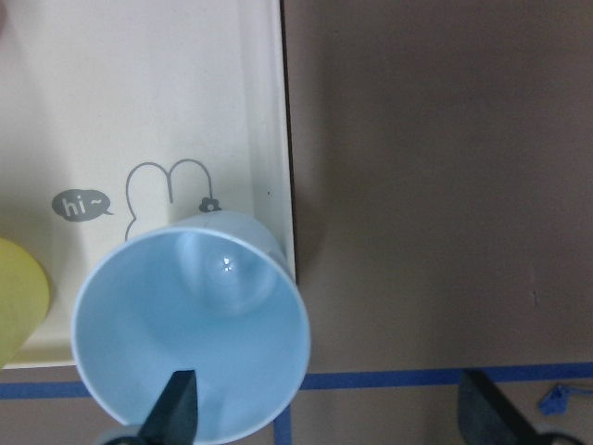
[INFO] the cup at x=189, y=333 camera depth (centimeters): 19.6
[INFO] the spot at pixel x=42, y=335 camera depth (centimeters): 22.4
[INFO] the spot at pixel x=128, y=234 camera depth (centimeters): 21.5
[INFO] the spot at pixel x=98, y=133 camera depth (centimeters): 20.4
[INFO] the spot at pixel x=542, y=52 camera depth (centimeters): 20.2
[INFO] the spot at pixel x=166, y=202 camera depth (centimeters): 21.2
